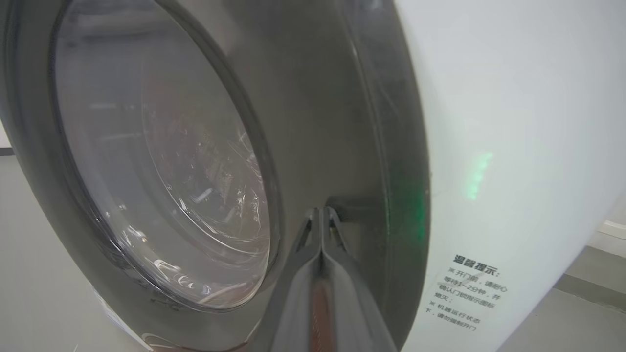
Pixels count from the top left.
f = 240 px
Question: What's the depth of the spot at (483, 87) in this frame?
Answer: around 4.5in

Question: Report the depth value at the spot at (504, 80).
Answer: around 4.3in

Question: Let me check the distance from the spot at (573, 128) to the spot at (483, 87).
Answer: around 1.6in

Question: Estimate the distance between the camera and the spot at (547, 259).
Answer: around 4.5in

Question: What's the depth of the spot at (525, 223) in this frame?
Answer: around 4.5in

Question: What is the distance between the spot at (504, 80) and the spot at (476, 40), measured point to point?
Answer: around 0.9in

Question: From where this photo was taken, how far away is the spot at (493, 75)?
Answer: around 4.4in

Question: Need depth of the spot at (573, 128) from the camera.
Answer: around 3.8in

